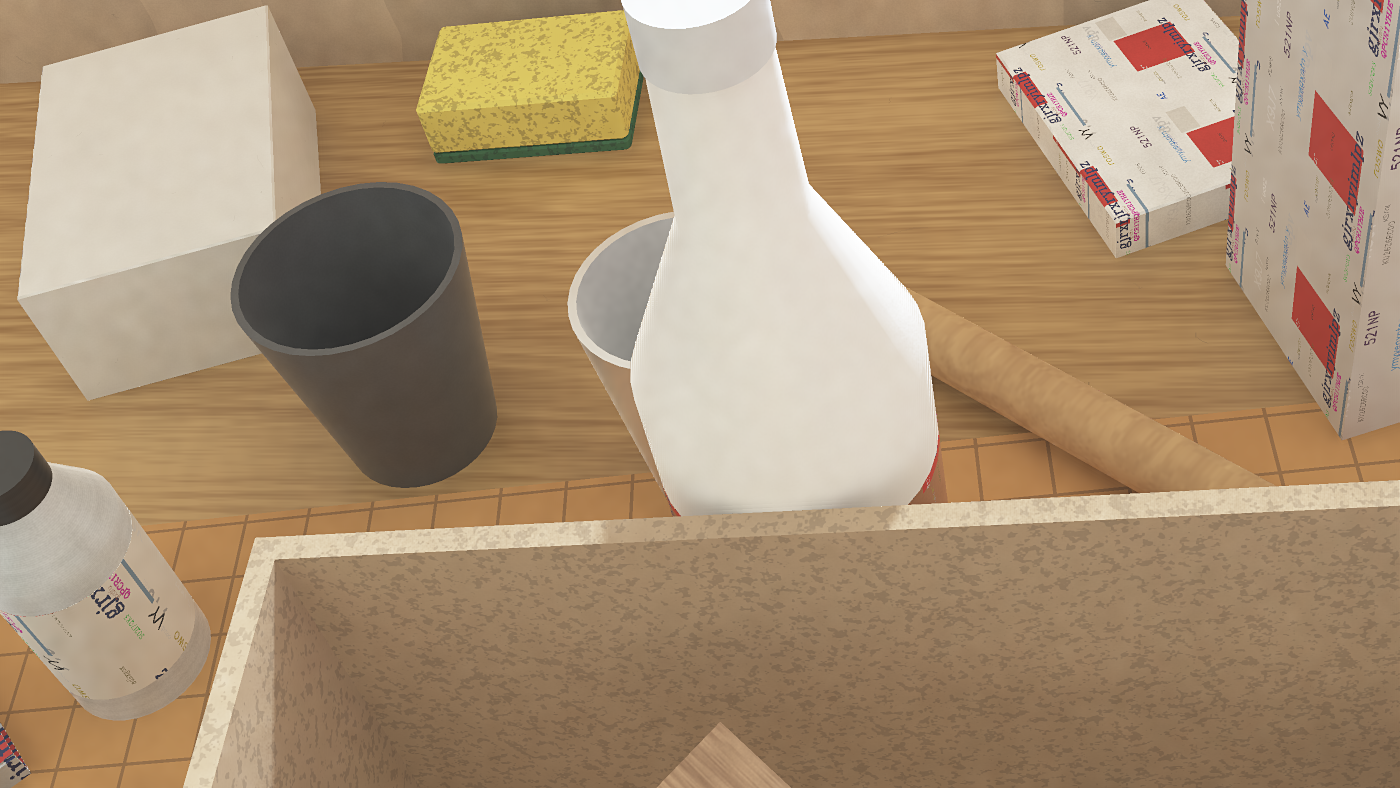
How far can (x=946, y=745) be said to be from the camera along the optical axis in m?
0.499

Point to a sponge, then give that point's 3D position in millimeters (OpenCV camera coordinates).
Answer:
(531, 88), at (-75, -136, 779)

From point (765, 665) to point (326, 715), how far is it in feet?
0.396

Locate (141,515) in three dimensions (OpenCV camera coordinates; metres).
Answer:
(-0.225, 0.049, 0.702)

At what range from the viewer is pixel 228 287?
719mm

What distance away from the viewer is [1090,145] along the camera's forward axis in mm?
709

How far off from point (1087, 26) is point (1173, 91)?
5.7cm

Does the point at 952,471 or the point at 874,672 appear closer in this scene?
the point at 874,672

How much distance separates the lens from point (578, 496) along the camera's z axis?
666 mm

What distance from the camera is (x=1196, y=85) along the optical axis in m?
0.720

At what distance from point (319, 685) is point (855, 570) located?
0.151 m

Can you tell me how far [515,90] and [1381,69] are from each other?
397mm

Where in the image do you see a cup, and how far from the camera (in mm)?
(358, 290), 689 mm

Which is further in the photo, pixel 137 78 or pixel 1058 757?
pixel 137 78

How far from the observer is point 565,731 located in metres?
0.509

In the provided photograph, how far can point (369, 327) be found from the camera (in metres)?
0.701

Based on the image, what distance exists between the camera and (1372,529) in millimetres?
407

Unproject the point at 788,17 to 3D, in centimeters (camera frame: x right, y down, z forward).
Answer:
(4.1, -17.5, 81.1)

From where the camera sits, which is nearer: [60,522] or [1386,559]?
[1386,559]
